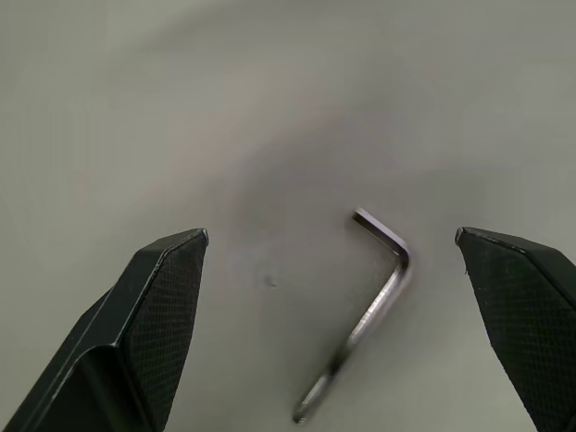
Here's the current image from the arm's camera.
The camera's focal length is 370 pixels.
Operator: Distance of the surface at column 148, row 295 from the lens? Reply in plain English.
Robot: Approximately 0.065 m.
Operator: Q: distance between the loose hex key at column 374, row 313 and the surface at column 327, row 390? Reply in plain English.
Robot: approx 0.028 m
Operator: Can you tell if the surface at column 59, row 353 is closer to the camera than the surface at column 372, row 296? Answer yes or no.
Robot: yes
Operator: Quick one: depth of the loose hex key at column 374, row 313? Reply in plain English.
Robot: Around 0.115 m.
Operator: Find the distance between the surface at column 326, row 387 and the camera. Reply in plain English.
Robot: It's about 0.111 m away.
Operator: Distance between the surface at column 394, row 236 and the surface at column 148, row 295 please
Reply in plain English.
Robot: Straight line: 0.082 m.
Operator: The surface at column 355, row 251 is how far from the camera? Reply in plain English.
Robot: 0.120 m or so.
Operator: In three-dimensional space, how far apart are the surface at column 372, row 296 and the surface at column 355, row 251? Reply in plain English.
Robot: Approximately 0.015 m.
